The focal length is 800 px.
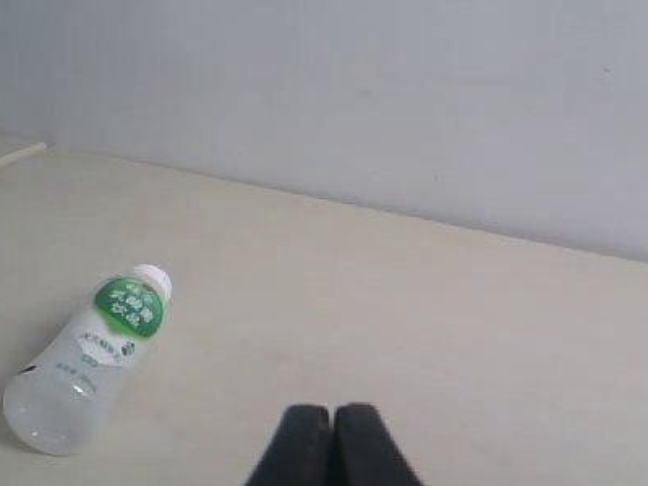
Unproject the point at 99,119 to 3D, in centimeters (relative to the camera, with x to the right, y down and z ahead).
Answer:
(-29.1, -16.1, 104.1)

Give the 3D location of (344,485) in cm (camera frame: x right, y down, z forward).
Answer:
(0.2, 2.9, 9.5)

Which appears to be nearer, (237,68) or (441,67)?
(441,67)

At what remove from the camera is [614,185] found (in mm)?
723

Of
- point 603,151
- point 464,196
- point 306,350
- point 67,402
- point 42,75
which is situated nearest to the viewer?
point 67,402

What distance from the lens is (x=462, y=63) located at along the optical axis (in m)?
0.745

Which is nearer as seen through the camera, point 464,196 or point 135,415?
point 135,415

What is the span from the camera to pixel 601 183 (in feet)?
2.390

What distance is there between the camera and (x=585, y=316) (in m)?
0.646

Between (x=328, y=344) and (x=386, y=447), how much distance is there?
1.747 ft

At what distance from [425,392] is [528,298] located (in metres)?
0.160

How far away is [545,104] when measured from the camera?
28.43 inches

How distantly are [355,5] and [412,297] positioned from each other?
29.3 cm

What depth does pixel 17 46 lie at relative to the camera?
41.73 inches

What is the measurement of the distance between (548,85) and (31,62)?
0.687m

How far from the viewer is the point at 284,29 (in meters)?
0.827

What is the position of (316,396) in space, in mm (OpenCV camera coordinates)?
(-5, 109, 568)

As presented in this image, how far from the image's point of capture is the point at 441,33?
29.17 inches

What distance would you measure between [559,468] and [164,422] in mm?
262

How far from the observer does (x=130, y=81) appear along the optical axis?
0.979 meters

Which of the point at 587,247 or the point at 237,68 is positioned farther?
the point at 237,68

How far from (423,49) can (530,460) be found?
1.355 ft

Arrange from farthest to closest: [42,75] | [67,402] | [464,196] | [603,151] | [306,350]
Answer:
1. [42,75]
2. [464,196]
3. [603,151]
4. [306,350]
5. [67,402]
